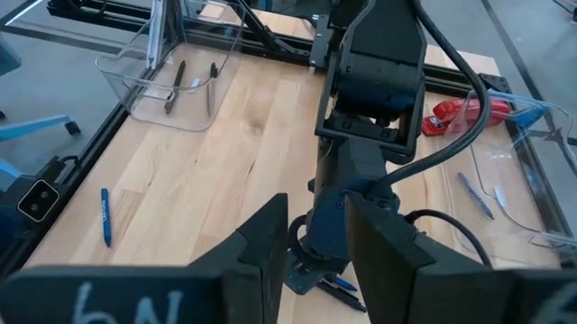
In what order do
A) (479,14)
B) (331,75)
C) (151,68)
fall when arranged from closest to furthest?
(331,75), (151,68), (479,14)

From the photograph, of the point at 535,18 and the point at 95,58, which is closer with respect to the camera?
the point at 95,58

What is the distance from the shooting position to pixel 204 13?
2.203 ft

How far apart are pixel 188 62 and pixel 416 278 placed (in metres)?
0.631

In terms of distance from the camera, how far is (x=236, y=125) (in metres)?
0.516

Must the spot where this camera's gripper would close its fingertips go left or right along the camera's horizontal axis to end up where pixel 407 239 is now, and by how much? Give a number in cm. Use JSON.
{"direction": "right", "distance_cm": 1.9}

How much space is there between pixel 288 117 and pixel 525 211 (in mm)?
428

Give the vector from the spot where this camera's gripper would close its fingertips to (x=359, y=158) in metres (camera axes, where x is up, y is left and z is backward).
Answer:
(0.020, -0.038, -0.092)

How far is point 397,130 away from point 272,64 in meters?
0.448

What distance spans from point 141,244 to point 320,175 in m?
0.283

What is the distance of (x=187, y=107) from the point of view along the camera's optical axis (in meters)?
0.467

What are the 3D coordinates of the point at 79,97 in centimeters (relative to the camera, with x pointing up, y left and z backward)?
(33.0, 108.8, -152.2)

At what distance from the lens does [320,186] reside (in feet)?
0.703

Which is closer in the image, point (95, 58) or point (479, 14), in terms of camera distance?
point (95, 58)

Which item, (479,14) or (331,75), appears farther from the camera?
(479,14)

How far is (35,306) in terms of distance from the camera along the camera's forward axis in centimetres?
3.6

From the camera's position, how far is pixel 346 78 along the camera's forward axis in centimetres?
22.6

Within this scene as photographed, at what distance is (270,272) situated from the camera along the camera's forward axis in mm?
73

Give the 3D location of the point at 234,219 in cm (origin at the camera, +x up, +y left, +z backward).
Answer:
(-8.3, 7.5, -41.6)

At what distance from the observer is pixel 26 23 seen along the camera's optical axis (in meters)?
1.842

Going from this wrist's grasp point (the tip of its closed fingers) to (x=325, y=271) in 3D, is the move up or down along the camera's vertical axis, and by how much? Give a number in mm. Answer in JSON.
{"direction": "down", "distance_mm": 87}

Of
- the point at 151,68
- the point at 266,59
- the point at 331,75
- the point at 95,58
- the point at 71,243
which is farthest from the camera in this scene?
the point at 95,58

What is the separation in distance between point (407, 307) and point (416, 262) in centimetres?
1.0

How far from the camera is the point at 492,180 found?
50.9 cm

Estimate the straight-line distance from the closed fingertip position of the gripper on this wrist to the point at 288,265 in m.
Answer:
0.189

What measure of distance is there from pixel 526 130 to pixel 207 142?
1.972ft

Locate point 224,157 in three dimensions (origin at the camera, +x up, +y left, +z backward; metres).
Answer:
(0.006, 0.101, -0.475)
